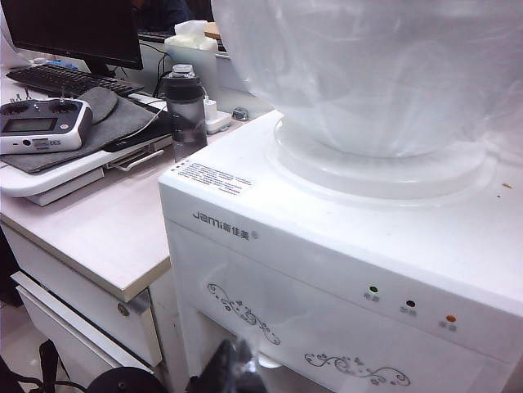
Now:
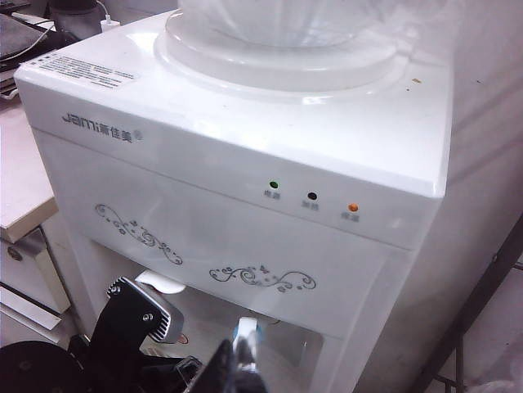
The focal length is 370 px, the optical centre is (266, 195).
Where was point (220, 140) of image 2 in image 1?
[326, 247]
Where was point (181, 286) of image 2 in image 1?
[276, 364]
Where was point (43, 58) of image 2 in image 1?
[179, 165]
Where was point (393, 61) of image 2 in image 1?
[483, 166]
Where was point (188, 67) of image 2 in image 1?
[294, 174]
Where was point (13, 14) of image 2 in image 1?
[130, 95]
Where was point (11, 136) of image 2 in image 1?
[126, 204]
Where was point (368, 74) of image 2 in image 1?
[458, 182]
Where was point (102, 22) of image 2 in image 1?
[203, 102]
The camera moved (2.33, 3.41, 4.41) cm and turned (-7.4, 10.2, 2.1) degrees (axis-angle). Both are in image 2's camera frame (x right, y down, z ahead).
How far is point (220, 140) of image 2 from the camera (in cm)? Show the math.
Match in image 1: (326, 247)
Lens distortion: small
Corrected for the turn = (326, 247) rotated by (7.4, -10.2, -2.1) degrees = (260, 197)
Parallax in y = 197 − 140 = 57 px
Pixels from centre = 197 − 195 = 2 px
Depth = (focal length × move down − pixels from centre × move ahead) / parallax = (370 × 3.41 − 2 × 4.41) / 57 = (1261.7 − 8.82) / 57 = 1252.88 / 57 = 22.0 cm
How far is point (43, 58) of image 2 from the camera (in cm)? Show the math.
Match in image 1: (179, 165)
Lens distortion: small
Corrected for the turn = (179, 165) rotated by (7.4, -10.2, -2.1) degrees = (101, 117)
Parallax in y = 117 − 58 = 59 px
Pixels from centre = 117 − 195 = -78 px
Depth = (focal length × move down − pixels from centre × move ahead) / parallax = (370 × 3.41 − (-78) × 4.41) / 59 = (1261.7 − (-343.98)) / 59 = 1605.68 / 59 = 27.2 cm
